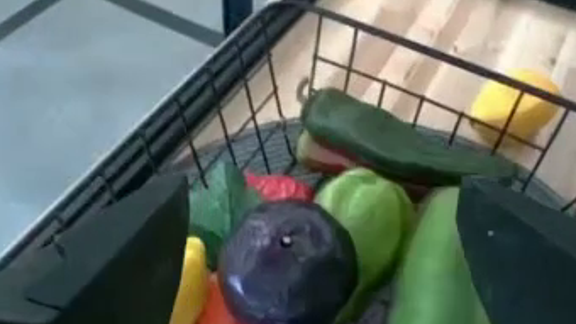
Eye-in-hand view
(1) What's the along-axis gap between the gripper tips and the green cucumber seen at (354, 128), in mm? Roughly is fine.
Solution: 203 millimeters
(2) How far sideways must you move the gripper to be aligned with the green cucumber seen at (354, 128), in mm? Roughly is fine.
Solution: right: 30 millimeters
